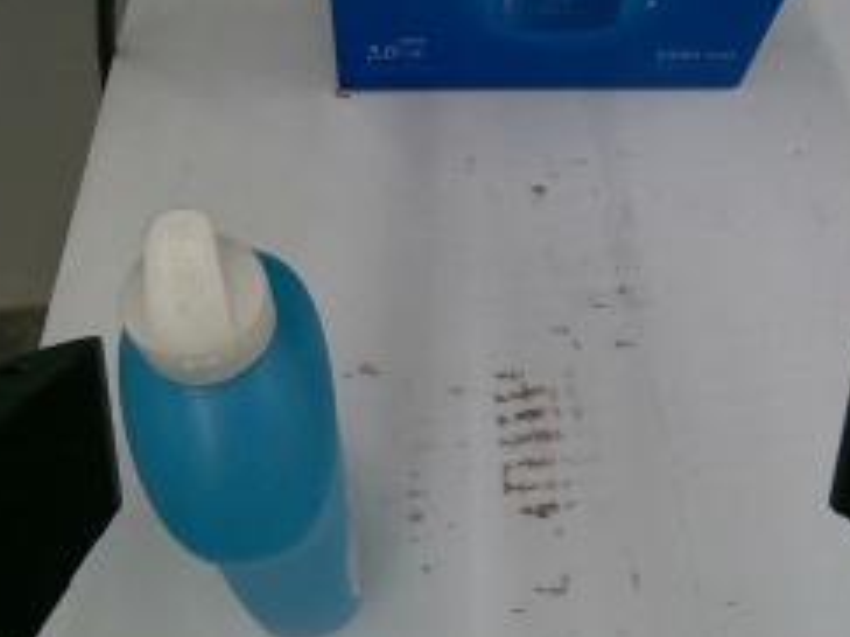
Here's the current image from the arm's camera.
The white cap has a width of 32 mm.
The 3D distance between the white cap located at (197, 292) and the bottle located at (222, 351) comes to 14 mm.
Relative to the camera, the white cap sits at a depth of 162 mm.
